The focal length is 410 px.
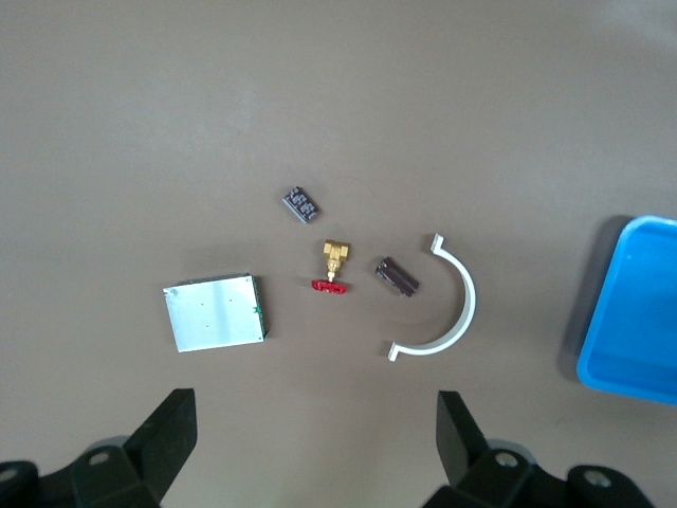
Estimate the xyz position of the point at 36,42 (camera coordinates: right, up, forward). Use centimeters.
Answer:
(-42.2, 29.8, 56.3)

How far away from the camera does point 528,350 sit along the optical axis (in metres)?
0.63

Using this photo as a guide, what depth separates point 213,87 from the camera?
0.57m

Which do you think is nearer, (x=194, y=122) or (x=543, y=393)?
(x=194, y=122)

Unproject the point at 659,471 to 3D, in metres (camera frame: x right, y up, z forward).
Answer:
(0.517, -0.347, 0.664)

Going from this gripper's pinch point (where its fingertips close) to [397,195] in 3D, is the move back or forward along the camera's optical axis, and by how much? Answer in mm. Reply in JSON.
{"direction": "forward", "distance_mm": 429}

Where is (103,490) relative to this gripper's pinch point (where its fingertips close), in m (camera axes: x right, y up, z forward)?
(-0.042, 0.011, -0.075)

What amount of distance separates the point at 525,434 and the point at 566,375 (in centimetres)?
11.7

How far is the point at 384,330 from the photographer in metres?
0.63

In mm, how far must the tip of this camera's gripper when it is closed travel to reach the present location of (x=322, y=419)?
530

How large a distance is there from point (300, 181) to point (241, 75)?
166mm

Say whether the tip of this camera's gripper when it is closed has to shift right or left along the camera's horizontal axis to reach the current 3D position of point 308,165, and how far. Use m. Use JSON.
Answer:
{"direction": "left", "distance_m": 0.038}

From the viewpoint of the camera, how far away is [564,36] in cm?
55.2

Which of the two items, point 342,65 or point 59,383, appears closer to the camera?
point 342,65

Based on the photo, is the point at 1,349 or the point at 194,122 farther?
the point at 1,349

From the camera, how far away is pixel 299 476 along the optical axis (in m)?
0.68

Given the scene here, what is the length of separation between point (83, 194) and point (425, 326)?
547 millimetres

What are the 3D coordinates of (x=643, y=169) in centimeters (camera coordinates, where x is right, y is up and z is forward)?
(43.2, 12.7, 58.1)

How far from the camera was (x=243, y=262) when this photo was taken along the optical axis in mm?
614

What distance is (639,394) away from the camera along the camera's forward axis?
60.7 centimetres

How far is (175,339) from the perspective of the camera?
2.087 ft

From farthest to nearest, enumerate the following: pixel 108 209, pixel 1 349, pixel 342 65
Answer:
pixel 1 349
pixel 108 209
pixel 342 65

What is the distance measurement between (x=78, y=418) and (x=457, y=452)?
0.74m

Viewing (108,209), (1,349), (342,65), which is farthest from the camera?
(1,349)

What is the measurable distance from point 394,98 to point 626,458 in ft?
2.23

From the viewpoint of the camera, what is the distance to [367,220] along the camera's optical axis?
1.970 ft

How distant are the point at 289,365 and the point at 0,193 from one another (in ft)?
1.64
